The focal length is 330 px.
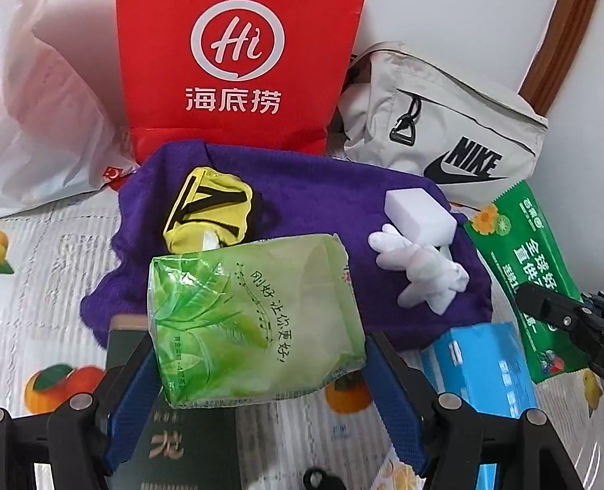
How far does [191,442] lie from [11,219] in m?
0.307

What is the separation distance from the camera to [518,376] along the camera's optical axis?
0.720ft

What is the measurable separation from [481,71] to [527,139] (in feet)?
0.587

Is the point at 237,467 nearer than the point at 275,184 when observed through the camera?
Yes

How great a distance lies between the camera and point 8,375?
0.168m

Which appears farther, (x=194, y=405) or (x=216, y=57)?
(x=216, y=57)

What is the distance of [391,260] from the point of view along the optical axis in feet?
0.997

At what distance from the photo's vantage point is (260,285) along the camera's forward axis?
0.358ft

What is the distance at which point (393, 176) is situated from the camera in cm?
38.2

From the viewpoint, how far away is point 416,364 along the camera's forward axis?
27.3cm

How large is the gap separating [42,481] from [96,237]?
23.0 centimetres

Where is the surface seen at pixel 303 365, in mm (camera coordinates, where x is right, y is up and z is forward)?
(1, -39, 102)

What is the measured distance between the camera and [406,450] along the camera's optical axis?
0.235ft

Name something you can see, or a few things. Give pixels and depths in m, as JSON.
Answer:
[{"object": "beige Nike bag", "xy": [446, 138], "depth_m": 0.366}, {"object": "blue tissue pack", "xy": [483, 366], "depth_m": 0.221}, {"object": "purple towel", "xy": [324, 185], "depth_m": 0.375}, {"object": "fruit-print tablecloth", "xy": [0, 307], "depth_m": 0.195}, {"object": "red paper bag", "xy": [239, 47], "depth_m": 0.256}, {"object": "dark green box", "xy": [175, 445], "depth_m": 0.139}]

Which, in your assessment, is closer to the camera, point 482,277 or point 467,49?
point 482,277

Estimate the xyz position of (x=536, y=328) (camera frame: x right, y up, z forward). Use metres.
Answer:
(0.152, -0.051, 0.165)

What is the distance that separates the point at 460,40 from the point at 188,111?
45.3 cm

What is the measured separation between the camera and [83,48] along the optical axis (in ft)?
0.924
